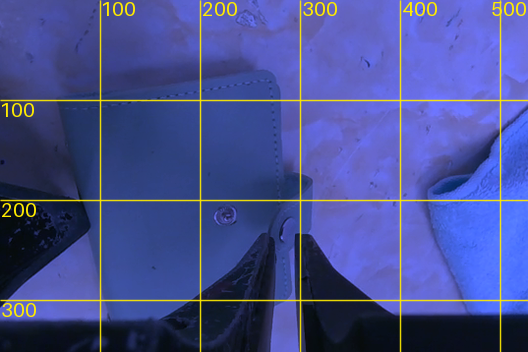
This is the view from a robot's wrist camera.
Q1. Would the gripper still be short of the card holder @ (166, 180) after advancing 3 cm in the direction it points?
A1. no

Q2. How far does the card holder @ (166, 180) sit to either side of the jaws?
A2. left 4.2 cm

